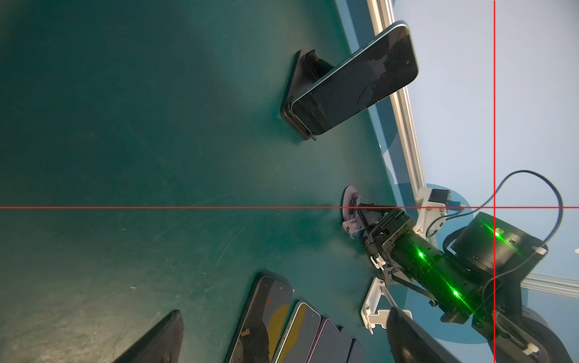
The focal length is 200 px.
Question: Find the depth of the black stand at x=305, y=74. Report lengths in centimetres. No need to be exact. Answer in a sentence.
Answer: It's about 32 cm away.

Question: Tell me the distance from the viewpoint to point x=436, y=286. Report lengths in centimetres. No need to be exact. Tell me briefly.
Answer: Looks like 27 cm.

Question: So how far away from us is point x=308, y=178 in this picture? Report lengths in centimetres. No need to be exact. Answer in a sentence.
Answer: It's about 34 cm away.

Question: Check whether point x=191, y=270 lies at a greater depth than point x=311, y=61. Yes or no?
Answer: No

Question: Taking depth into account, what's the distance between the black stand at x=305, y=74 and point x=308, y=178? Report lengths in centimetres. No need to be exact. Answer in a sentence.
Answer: It comes to 15 cm.

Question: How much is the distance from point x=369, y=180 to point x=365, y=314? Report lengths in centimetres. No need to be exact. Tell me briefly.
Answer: Best guess: 30 cm.

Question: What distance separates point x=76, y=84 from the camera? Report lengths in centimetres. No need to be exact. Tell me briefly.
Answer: About 15 cm.

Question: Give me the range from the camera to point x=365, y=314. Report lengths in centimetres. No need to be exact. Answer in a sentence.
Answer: The depth is 47 cm.

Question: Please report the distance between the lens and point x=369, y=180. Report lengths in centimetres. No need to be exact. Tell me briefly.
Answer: 51 cm, roughly.

